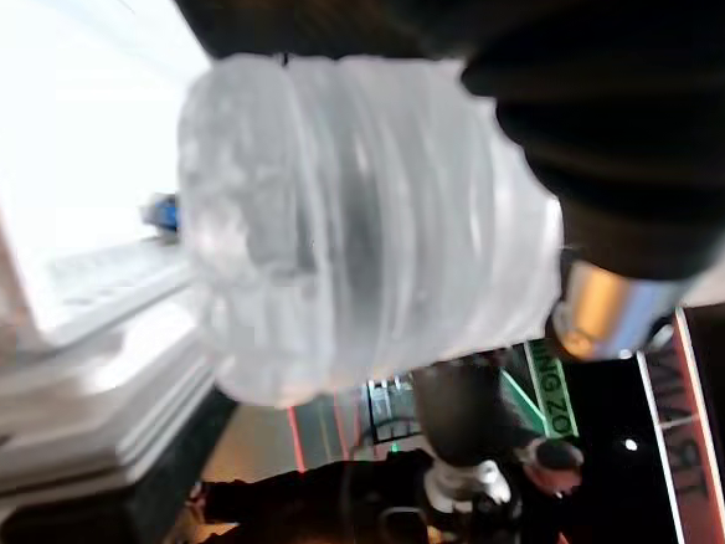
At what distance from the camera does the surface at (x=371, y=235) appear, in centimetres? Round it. approximately 10 centimetres
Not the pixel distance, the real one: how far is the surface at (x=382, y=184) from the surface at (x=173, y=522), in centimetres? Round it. approximately 13 centimetres
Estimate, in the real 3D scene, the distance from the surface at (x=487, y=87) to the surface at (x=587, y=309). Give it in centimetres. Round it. approximately 6 centimetres
